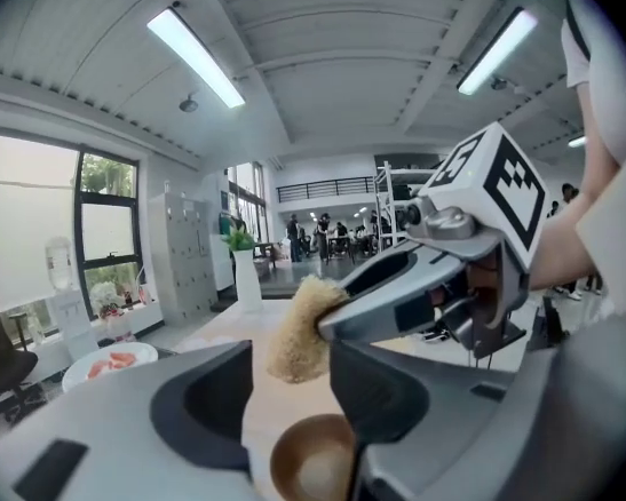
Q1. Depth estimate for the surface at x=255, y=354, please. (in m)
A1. Around 0.34m.

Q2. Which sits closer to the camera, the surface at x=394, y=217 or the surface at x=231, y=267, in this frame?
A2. The surface at x=394, y=217.

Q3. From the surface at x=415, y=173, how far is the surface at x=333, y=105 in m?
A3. Around 1.45m.

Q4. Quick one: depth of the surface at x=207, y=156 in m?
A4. Around 2.78m.

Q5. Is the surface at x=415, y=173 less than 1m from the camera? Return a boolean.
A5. False

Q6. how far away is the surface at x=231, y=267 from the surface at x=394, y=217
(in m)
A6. Around 2.99m.

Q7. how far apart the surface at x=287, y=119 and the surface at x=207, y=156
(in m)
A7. Around 1.79m.

